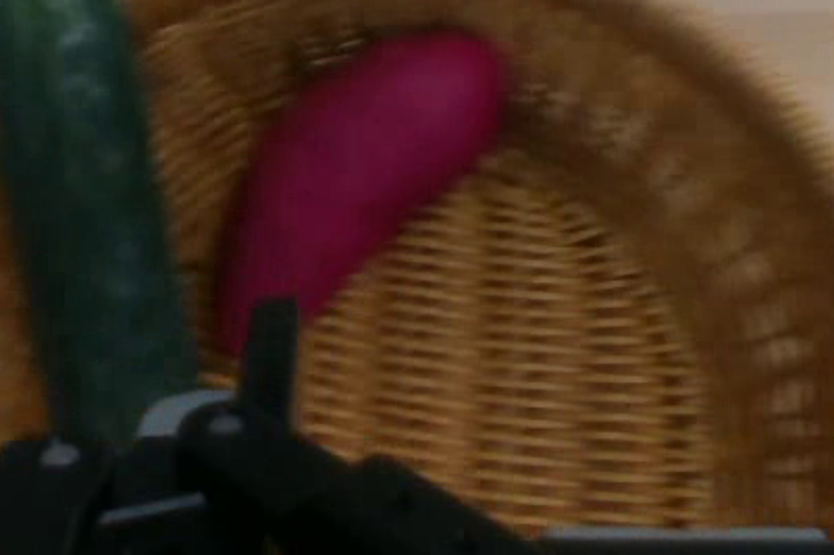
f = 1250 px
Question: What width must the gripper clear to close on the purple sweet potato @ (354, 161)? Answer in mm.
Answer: 46 mm

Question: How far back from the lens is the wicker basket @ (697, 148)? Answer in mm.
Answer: 324 mm

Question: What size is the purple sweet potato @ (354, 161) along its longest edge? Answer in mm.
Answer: 100 mm

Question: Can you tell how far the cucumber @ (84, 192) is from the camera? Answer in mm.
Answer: 302 mm

